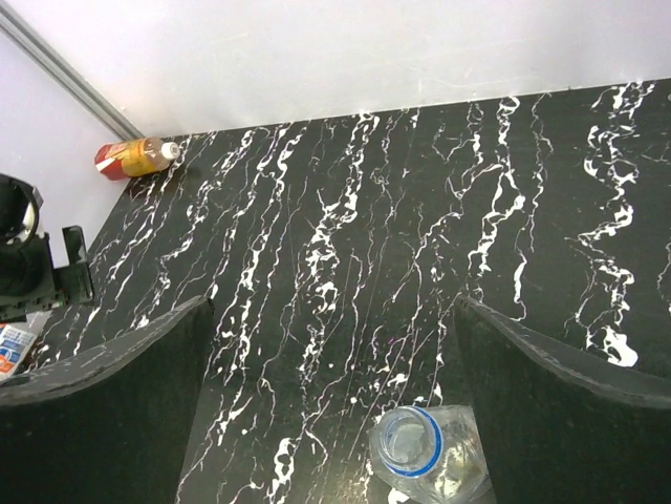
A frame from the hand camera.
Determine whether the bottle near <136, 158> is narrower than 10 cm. Yep.
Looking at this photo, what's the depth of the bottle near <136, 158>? Estimated at 77.6 cm.
